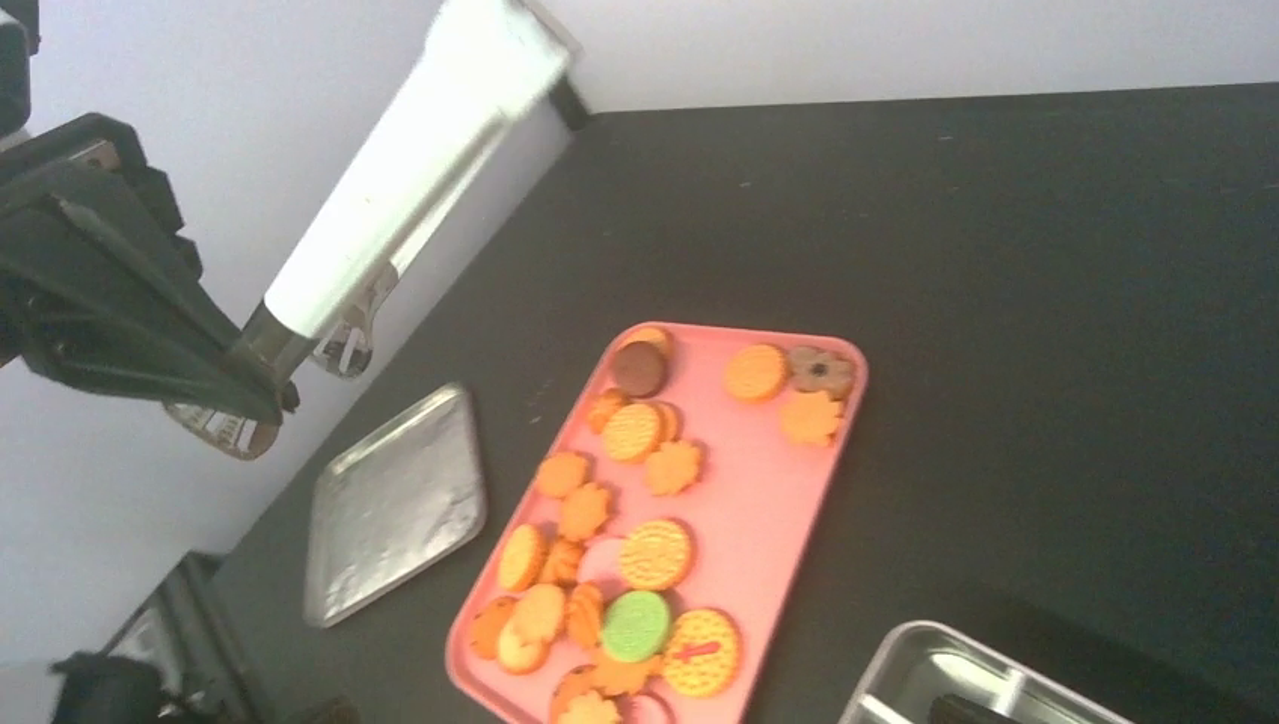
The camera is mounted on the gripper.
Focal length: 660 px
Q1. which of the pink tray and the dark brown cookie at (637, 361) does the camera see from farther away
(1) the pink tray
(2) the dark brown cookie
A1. (2)

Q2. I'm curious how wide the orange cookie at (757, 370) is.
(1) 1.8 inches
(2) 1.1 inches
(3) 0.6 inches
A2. (1)

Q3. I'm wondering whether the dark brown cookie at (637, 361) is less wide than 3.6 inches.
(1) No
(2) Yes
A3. (2)

